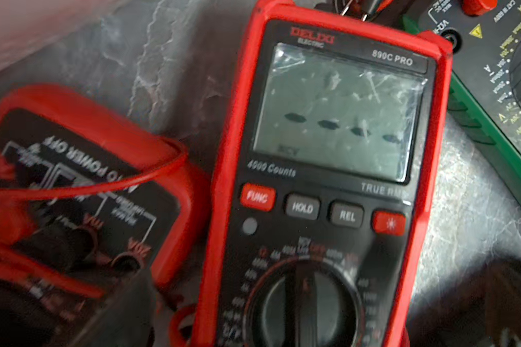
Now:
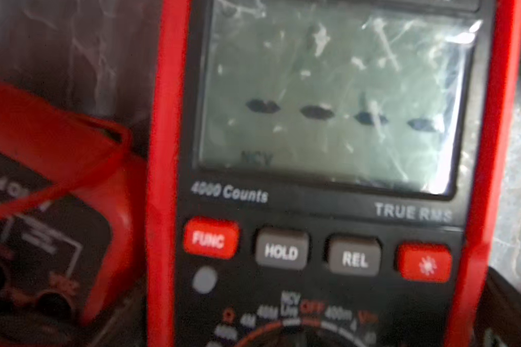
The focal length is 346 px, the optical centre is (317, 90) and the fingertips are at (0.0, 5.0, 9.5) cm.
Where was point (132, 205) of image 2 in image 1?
[193, 191]
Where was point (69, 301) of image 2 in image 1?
[140, 261]
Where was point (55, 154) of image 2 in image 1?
[143, 152]
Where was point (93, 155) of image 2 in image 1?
[168, 155]
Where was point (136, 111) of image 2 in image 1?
[180, 131]
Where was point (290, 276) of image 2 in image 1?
[305, 227]
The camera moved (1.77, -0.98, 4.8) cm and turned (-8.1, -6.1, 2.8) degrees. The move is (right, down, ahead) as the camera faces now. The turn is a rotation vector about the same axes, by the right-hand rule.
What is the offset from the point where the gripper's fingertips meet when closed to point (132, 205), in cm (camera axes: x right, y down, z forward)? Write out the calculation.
Same point in image 1: (193, 191)
Lens distortion: small
With the camera's turn undone = (193, 191) rotated by (8.1, 6.1, -2.8) degrees = (240, 142)
Shift in x = 240 - 132 = 108 px
Pixels from centre = 240 - 317 = -77 px
Depth = (focal length * move right - pixels from centre * move ahead) / shift = (346 * 1.77 - (-77) * 4.8) / 108 = (612.42 - (-369.6)) / 108 = 982.02 / 108 = 9.1 cm
Right of the camera ≈ -4.9 cm
Down from the camera ≈ 2.8 cm
Offset = (right, down, depth) - fingertips = (-4.9, 2.8, 9.1) - (0.0, 5.0, 9.5) = (-4.9, -2.2, -0.4) cm
Between the fingers? no
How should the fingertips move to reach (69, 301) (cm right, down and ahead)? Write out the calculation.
Same point in image 1: (140, 261)
Lens distortion: small
With the camera's turn undone = (140, 261) rotated by (8.1, 6.1, -2.8) degrees = (199, 204)
Shift in x = 199 - 69 = 130 px
Pixels from centre = 199 - 317 = -118 px
Depth = (focal length * move right - pixels from centre * move ahead) / shift = (346 * 1.77 - (-118) * 4.8) / 130 = (612.42 - (-566.4)) / 130 = 1178.82 / 130 = 9.1 cm
Right of the camera ≈ -6.5 cm
Down from the camera ≈ 5.2 cm
Offset = (right, down, depth) - fingertips = (-6.5, 5.2, 9.1) - (0.0, 5.0, 9.5) = (-6.5, 0.2, -0.4) cm
Between the fingers? no
